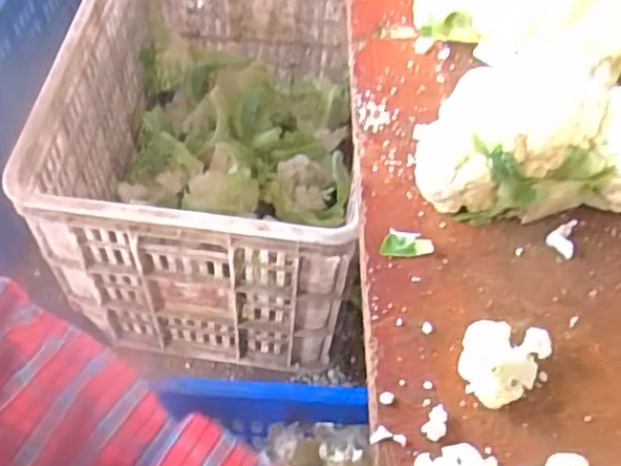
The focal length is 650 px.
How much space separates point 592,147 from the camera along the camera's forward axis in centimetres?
47.5

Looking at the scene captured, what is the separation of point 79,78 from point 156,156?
6.83 inches

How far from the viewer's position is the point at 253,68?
101.3 cm

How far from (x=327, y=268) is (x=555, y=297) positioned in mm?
229

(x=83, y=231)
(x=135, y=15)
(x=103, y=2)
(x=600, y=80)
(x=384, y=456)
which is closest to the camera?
(x=384, y=456)

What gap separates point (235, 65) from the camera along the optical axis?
99.6 cm

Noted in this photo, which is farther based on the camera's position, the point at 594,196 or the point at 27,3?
the point at 27,3

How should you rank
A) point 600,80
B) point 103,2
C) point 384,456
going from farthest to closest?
point 103,2 > point 600,80 > point 384,456

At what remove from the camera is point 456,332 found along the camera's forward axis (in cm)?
45.3

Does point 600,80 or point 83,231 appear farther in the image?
point 83,231

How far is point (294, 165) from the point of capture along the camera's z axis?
3.015 ft

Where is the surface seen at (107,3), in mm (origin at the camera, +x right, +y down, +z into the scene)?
(-246, -271, 791)

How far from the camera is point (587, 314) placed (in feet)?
1.555

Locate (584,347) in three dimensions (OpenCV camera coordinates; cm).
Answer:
(18.0, 7.9, 45.6)

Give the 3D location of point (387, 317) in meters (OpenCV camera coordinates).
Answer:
(0.052, 0.060, 0.461)

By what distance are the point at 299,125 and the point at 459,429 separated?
25.94 inches

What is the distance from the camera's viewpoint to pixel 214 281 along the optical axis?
27.16 inches

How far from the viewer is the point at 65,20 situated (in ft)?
3.063

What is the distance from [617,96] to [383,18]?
9.59 inches

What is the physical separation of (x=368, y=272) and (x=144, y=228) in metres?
0.235

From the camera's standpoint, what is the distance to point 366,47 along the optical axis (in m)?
0.642

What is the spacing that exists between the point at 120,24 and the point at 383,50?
14.91 inches

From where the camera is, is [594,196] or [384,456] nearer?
[384,456]
